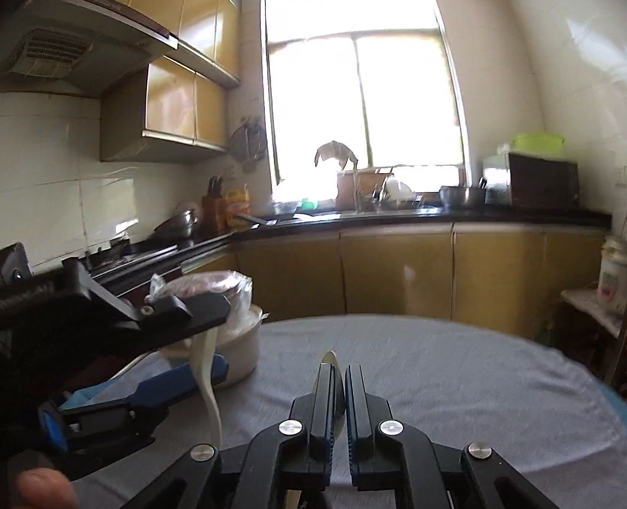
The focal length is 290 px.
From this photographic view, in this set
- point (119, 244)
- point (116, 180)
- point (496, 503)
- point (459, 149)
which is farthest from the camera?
point (459, 149)

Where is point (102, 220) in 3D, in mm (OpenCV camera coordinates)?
(-952, -191, 1034)

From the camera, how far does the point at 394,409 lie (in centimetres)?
29.5

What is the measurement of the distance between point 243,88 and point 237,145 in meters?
0.40

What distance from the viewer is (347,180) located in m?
1.51

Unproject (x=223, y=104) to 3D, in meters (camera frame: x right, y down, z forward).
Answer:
(-0.567, -0.955, 1.554)

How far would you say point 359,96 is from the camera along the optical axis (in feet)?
4.99

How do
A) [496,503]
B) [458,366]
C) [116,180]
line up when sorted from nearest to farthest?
[496,503] < [458,366] < [116,180]

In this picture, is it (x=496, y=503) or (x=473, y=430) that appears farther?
(x=473, y=430)

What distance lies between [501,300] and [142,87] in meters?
1.72

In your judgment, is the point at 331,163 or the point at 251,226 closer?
the point at 251,226

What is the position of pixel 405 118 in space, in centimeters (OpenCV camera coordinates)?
(51.5, -82.5, 149.5)

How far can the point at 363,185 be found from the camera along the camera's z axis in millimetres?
1523

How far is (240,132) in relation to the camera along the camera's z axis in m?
1.60

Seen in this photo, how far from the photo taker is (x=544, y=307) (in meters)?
0.91

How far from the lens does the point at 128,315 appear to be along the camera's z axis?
92mm

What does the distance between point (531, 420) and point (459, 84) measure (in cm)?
175.9

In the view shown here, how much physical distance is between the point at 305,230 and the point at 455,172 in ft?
3.39

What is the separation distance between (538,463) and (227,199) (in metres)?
1.73

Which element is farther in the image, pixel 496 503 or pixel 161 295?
pixel 161 295

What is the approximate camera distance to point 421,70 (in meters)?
1.41

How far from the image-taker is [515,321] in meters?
0.96

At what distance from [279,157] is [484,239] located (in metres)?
1.25
